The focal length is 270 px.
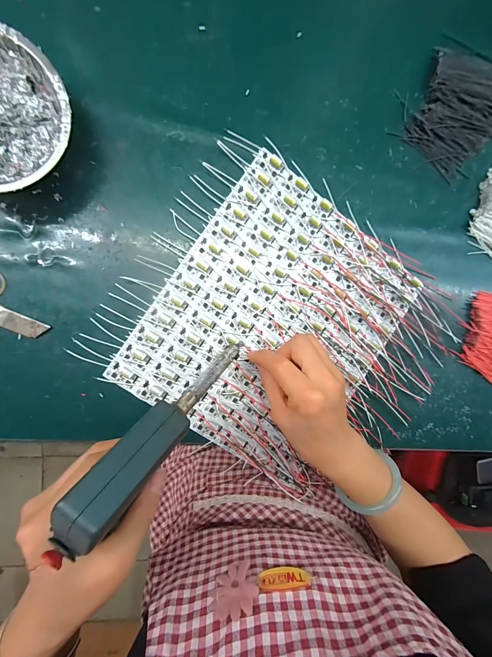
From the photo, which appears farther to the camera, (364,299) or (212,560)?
(364,299)

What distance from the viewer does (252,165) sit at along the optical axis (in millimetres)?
295

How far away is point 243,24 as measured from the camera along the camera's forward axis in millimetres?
287

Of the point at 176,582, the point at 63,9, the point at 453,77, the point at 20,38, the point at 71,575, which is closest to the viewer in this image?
the point at 71,575

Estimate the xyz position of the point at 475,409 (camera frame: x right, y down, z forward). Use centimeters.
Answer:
(29.7, 10.6, 34.0)

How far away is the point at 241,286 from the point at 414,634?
293 mm

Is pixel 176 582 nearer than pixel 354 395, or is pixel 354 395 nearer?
pixel 176 582

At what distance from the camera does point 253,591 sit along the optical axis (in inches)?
7.34

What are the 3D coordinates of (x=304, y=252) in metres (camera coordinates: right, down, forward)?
(0.066, -0.082, 0.306)

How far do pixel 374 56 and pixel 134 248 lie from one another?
33.0cm

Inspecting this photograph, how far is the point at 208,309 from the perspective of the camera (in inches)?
11.41

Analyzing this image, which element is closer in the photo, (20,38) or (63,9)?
(20,38)

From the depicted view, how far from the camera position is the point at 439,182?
330mm

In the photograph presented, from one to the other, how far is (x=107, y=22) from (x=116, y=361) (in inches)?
12.51

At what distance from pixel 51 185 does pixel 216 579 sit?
37.8 centimetres

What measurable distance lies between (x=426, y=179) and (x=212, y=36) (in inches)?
10.67

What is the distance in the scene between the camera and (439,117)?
1.045 ft

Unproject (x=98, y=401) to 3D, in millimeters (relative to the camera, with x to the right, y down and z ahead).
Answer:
(-153, 78, 278)

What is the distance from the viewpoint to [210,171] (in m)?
0.29

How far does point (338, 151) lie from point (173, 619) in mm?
452

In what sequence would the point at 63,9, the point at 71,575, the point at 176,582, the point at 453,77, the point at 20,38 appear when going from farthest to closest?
the point at 453,77
the point at 63,9
the point at 20,38
the point at 176,582
the point at 71,575

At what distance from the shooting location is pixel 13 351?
267 mm

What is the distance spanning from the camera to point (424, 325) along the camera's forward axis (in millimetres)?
324
